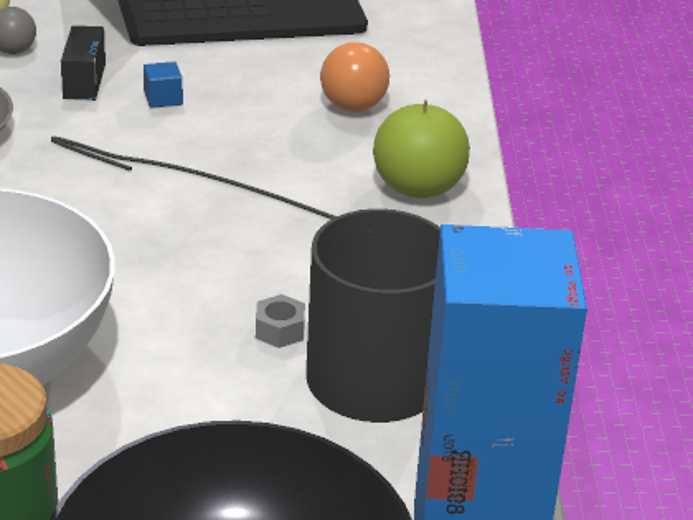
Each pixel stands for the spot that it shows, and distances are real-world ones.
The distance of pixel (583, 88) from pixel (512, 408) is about 188.3 centimetres.
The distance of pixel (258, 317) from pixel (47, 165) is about 26.4 centimetres.
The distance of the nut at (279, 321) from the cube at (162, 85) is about 31.5 centimetres.
